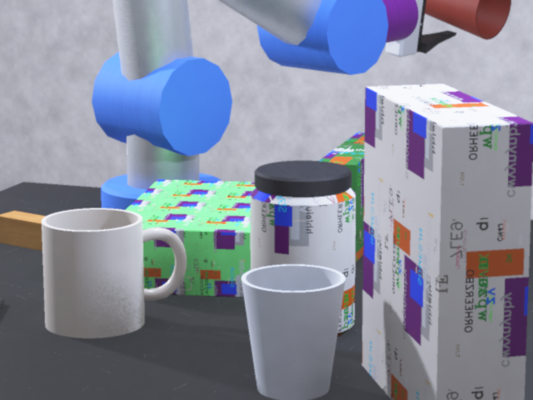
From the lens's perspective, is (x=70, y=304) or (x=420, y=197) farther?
(x=70, y=304)

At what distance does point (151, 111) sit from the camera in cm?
154.9

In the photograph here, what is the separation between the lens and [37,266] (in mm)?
1433

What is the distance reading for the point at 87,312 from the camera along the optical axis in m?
1.21

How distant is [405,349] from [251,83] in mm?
3135

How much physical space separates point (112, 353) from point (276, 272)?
0.16 m

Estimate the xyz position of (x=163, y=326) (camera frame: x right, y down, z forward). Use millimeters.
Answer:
(-84, 103, 1247)

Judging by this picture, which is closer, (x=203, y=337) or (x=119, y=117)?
(x=203, y=337)

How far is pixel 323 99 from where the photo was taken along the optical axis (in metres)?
4.04

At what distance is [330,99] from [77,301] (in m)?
2.86

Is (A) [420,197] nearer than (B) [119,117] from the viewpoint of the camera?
Yes

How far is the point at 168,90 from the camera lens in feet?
5.07

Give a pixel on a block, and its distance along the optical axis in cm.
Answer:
(22, 230), 150.0 cm

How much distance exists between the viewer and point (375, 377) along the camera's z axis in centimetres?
111.2

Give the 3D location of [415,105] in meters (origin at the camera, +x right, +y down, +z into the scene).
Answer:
(0.099, -0.063, 1.016)

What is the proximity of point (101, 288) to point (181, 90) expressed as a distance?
39.5 centimetres

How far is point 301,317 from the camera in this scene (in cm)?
105.3

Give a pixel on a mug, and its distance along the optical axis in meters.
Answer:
[100, 272], 1.206 meters

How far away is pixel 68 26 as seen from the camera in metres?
4.40
